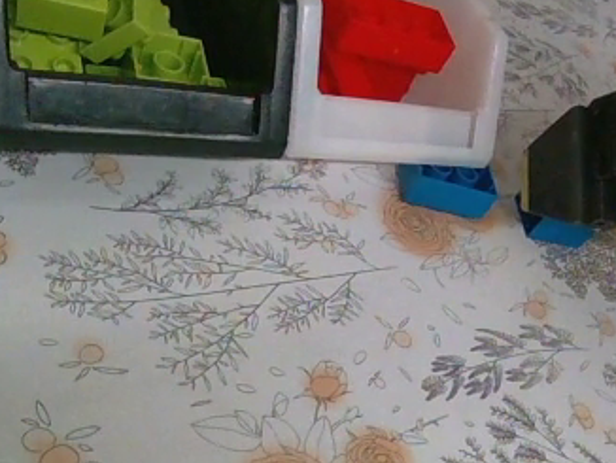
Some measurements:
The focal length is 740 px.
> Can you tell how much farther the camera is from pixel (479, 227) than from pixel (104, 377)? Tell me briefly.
Around 0.130m deeper.
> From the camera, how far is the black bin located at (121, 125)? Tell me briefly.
0.309m, roughly.
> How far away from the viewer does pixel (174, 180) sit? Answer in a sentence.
It's about 0.346m away.
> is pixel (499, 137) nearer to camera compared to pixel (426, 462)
No.
